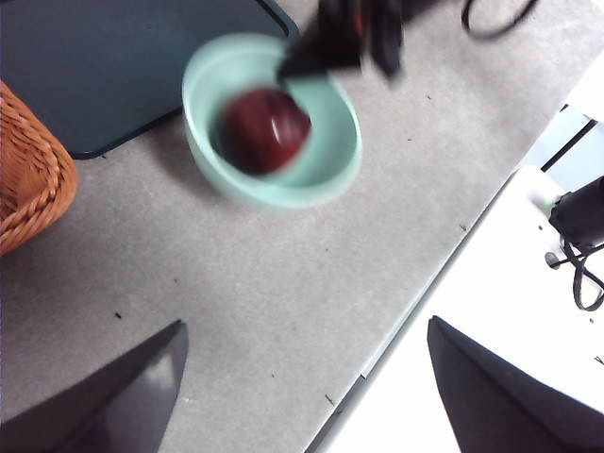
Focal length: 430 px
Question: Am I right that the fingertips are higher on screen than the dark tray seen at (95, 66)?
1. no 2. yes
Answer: 1

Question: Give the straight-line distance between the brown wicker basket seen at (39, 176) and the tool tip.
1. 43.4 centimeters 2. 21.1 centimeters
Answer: 2

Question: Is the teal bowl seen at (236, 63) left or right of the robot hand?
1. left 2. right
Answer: 1

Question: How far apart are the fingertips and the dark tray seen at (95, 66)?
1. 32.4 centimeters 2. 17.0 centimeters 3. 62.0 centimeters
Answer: 1

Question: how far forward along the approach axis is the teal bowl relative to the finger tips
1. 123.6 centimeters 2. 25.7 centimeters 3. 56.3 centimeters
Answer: 2

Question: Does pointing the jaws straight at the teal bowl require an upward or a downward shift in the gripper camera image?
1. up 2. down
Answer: 1

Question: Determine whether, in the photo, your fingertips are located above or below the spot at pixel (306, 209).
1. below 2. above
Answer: 1

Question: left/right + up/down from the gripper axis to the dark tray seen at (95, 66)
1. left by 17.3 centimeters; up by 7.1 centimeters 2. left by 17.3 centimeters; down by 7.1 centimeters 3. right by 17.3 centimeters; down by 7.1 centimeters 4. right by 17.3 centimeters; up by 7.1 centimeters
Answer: 1

